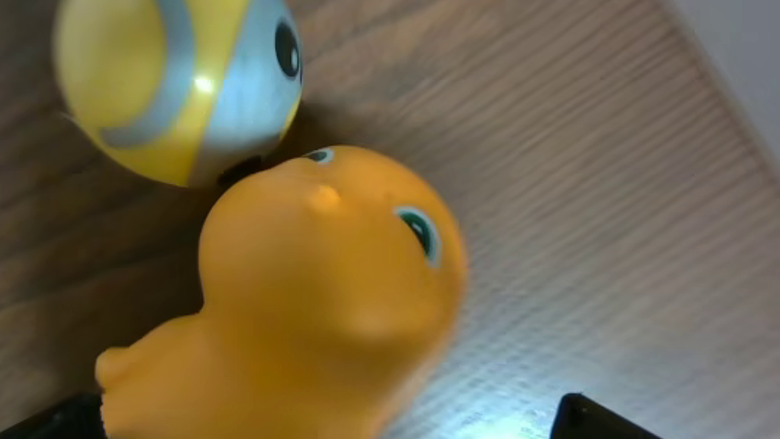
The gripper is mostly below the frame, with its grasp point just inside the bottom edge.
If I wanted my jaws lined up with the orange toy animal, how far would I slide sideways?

Left: 0.012 meters

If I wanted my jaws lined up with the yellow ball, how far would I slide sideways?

Left: 0.027 meters

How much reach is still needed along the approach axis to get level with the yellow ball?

0.031 meters

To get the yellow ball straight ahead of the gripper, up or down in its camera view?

Up

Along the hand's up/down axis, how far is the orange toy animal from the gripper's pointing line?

Up: 0.005 meters

